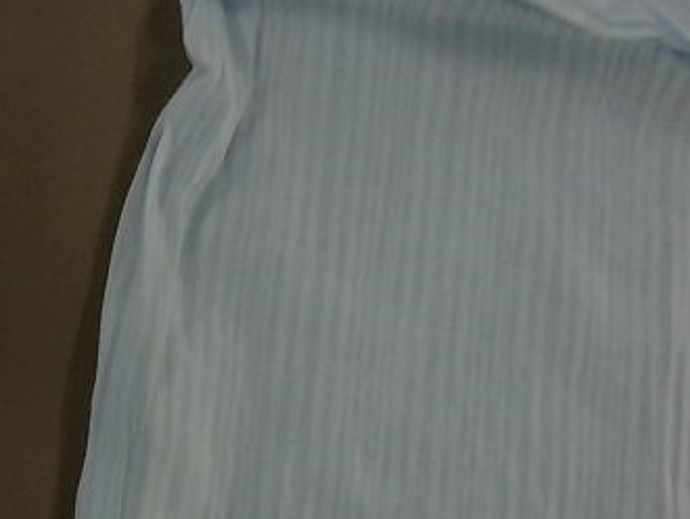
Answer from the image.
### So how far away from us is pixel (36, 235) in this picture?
Around 23.5 centimeters

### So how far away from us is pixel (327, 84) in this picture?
Around 26.5 centimeters

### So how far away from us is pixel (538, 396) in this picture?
Around 27.1 centimeters

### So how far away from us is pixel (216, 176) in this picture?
Around 24.9 centimeters

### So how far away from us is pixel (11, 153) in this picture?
Around 23.6 centimeters

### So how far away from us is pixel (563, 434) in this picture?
Around 27.1 centimeters

